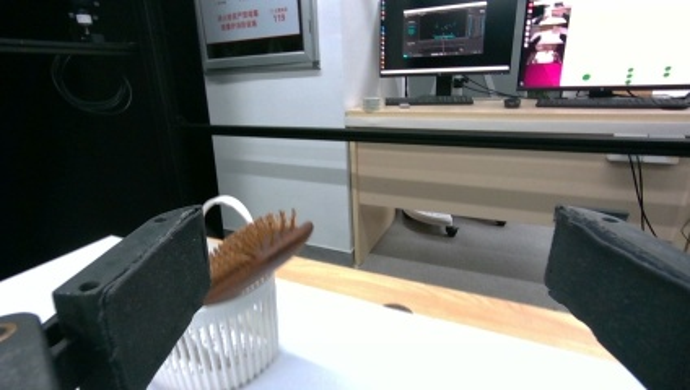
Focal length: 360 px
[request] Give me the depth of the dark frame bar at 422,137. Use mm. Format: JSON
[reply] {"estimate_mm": 1073}
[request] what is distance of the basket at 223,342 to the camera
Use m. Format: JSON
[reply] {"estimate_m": 0.303}
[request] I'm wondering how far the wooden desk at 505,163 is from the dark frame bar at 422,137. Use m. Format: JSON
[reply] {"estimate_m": 0.422}
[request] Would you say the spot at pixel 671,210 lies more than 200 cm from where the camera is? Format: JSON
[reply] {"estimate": false}
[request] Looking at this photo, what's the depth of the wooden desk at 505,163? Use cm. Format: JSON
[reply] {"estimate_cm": 129.5}
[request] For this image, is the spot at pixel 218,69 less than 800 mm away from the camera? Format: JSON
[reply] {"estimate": false}
